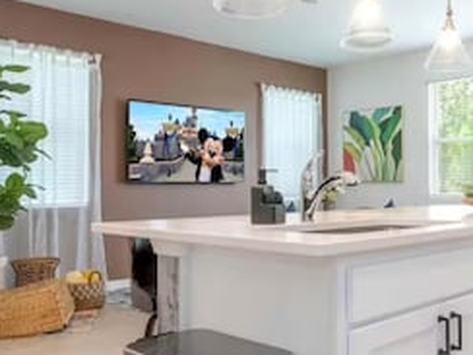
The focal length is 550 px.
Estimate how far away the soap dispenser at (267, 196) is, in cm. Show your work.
Edges: (265, 168), (265, 225)
True size ~ 19.6 cm
Size in pixels = 225 - 168 = 57 px
Distance from the camera = focal length * true size / size in pixels = 550 * 19.6 / 57 = 189.1 cm
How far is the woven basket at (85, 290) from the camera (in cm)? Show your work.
Edges: (85, 269), (85, 311)
True size ~ 30.6 cm
Size in pixels = 311 - 269 = 42 px
Distance from the camera = focal length * true size / size in pixels = 550 * 30.6 / 42 = 400.7 cm
